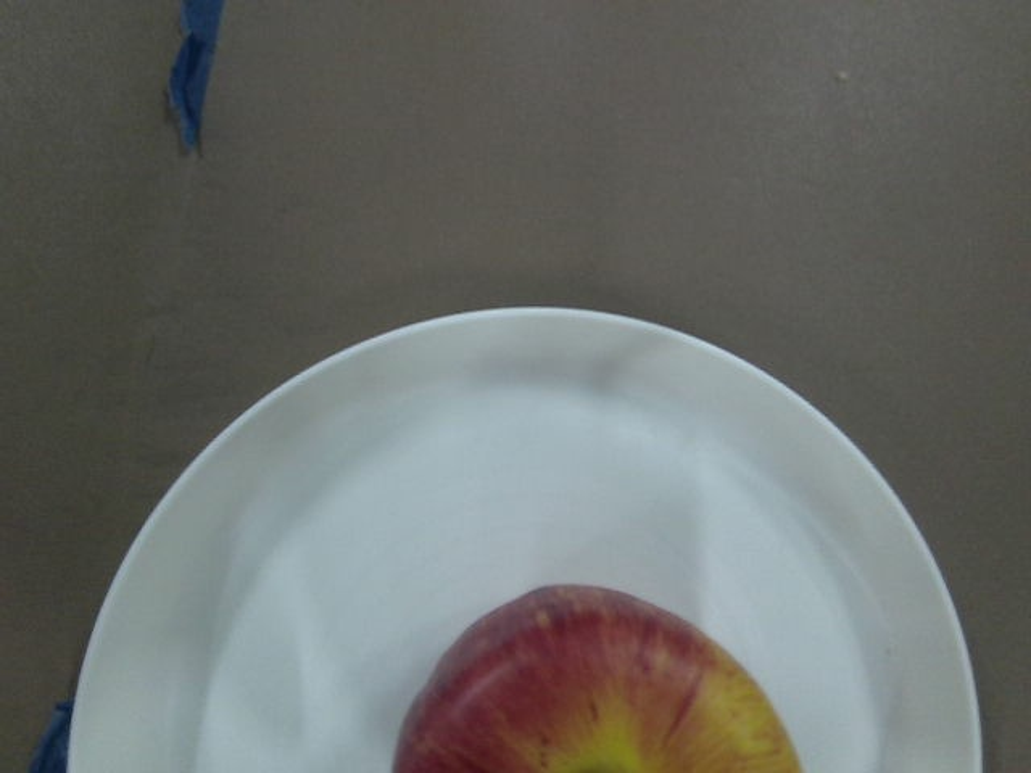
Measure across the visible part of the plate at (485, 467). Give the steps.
Actual size: about 16.7 cm
Edges: (136, 541), (922, 541)
Apparent size = 922 - 136 = 786 px
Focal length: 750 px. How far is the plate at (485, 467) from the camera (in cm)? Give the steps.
Depth = focal length * actual size / apparent size = 750 * 16.7 / 786 = 15.9 cm
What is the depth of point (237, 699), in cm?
16.4
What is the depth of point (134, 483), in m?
0.174
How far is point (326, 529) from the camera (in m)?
0.168
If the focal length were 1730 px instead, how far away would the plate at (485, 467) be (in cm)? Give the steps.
Depth = focal length * actual size / apparent size = 1730 * 16.7 / 786 = 36.8 cm
